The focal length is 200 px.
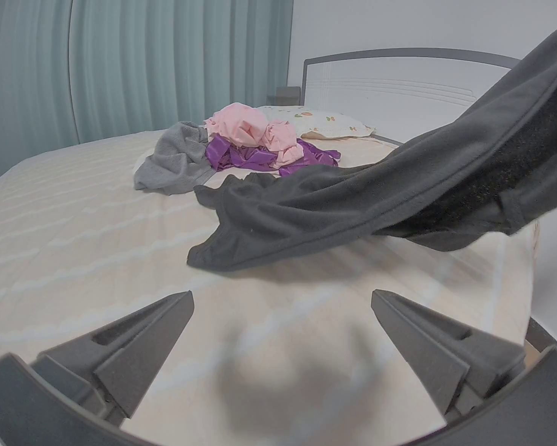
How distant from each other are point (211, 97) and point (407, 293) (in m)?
1.609

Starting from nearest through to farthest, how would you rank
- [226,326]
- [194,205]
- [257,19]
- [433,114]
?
1. [226,326]
2. [194,205]
3. [433,114]
4. [257,19]

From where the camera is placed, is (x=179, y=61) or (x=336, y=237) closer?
(x=336, y=237)

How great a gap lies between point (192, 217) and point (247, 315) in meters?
0.174

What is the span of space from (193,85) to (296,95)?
77.3 cm

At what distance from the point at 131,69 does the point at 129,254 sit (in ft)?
4.881

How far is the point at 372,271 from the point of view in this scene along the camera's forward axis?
207mm

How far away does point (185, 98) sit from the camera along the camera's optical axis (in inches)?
46.02

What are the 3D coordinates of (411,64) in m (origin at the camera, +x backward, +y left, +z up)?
(-0.548, -0.556, 0.639)

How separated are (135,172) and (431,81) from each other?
1021 mm

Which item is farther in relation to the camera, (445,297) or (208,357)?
(445,297)

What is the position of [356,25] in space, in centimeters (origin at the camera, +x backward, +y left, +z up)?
(-68.9, -42.1, 104.4)

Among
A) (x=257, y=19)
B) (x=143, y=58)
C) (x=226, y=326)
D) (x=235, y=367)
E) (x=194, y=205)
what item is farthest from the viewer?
(x=257, y=19)

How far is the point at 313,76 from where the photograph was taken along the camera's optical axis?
1085mm

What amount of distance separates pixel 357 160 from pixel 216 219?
1.504ft

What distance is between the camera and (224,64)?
114.5 centimetres

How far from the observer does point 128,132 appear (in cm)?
110.8

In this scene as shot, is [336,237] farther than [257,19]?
No

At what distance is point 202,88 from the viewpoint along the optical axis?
1180 mm

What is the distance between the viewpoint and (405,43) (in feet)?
1.736

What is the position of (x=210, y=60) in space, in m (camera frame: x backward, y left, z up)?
(-1.084, 0.508, 1.156)

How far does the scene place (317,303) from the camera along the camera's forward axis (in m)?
0.177

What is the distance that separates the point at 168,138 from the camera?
333mm
